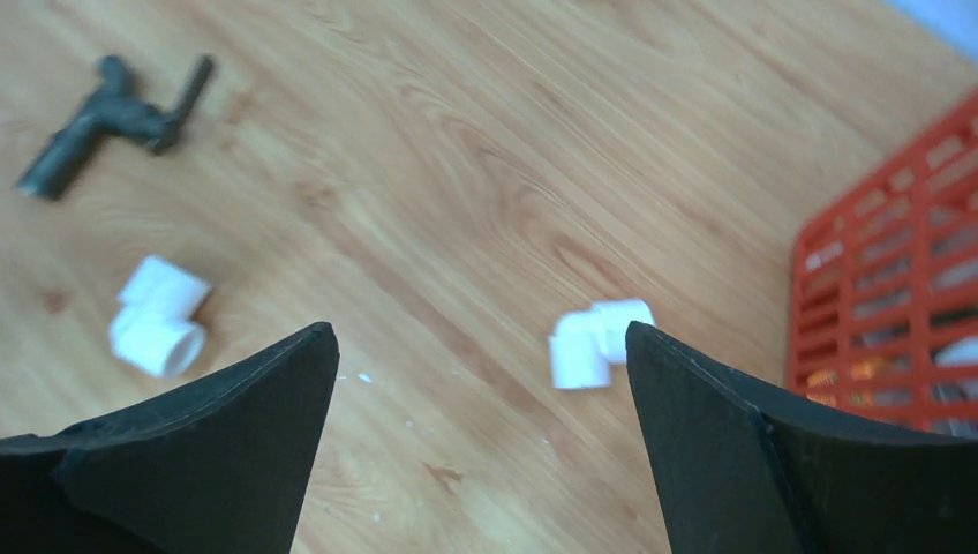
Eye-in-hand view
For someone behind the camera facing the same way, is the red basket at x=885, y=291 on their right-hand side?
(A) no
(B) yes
(B) yes
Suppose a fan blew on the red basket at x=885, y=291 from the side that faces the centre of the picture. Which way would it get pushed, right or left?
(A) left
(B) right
(B) right
